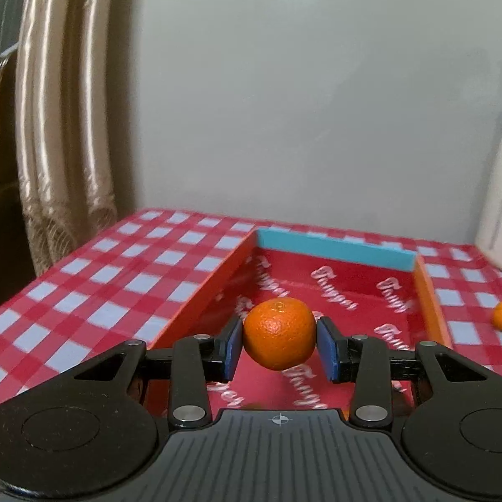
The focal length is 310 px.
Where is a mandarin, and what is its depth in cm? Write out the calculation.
Position in the image: (279, 328)
Endpoints: (279, 297), (279, 370)
Size in pixels = 370 - 297 = 73 px
True size: about 3.3 cm
Depth = focal length * true size / size in pixels = 310 * 3.3 / 73 = 14.0 cm
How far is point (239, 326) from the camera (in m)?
0.13
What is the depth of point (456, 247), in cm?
42.9
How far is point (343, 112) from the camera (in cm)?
44.2
